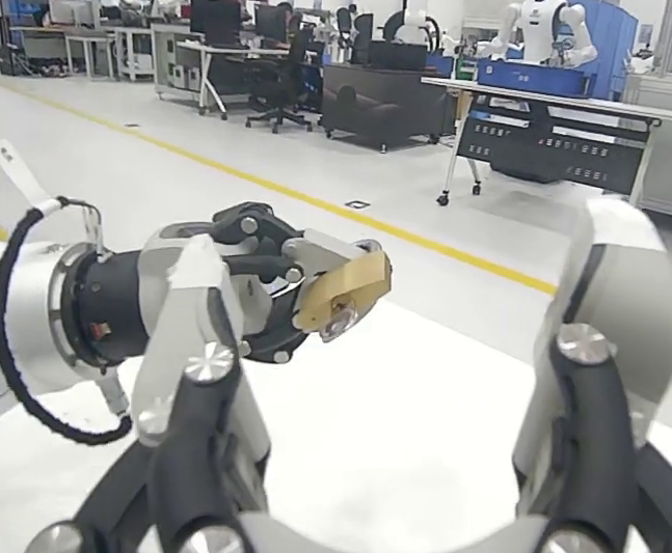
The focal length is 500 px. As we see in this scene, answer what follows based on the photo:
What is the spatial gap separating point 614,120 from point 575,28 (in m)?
0.96

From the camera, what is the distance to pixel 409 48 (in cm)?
423.2

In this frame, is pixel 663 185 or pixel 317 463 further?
pixel 663 185

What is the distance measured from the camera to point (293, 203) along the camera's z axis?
10.003 feet

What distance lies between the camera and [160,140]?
13.537 ft

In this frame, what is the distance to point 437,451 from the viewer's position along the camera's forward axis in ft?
1.45

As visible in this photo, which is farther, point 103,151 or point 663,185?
point 103,151

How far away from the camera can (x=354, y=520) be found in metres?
0.39

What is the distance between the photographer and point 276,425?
470mm

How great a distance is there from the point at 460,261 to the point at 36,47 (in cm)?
553.2

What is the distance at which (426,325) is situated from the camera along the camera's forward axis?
1.996 feet

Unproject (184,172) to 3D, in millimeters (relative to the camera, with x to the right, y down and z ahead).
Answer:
(-1057, -754, 3522)

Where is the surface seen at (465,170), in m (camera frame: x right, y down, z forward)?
(1.054, -0.862, 3.821)

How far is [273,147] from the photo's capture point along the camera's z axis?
425.2 centimetres

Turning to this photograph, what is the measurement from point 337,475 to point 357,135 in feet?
14.99

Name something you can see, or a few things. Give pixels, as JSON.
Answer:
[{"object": "padlock", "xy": [350, 289]}]

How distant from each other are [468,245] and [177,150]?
2.53 m

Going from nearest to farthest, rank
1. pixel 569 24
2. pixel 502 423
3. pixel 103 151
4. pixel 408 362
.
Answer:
pixel 502 423, pixel 408 362, pixel 569 24, pixel 103 151
